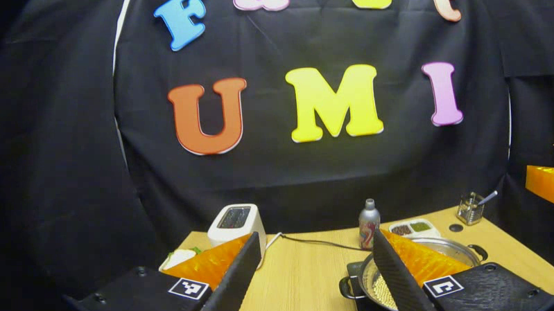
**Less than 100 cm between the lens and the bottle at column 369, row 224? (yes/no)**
Yes

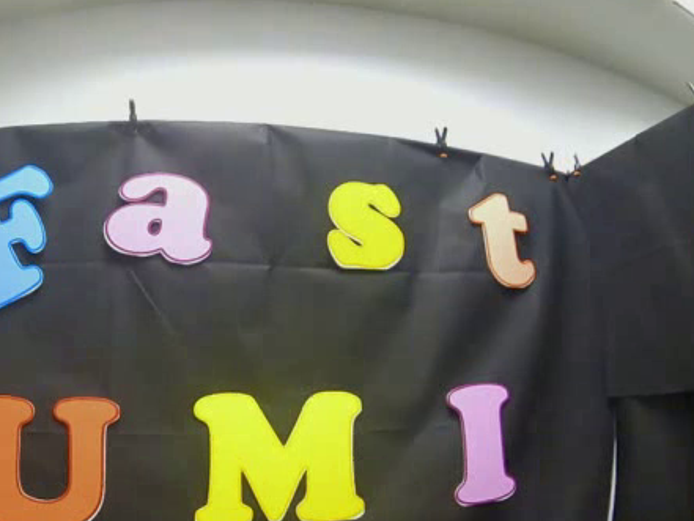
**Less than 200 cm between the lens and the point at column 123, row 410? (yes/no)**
Yes

